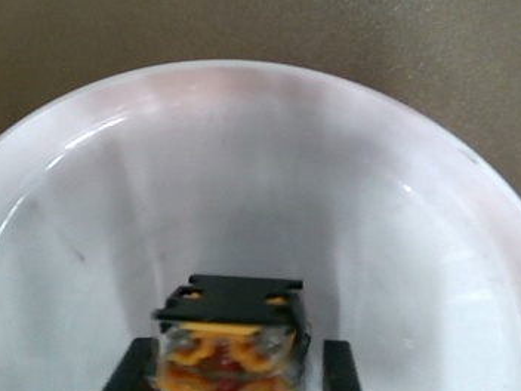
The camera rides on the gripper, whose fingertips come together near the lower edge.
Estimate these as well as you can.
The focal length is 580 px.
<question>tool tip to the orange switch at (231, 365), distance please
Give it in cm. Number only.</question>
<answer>3.4</answer>
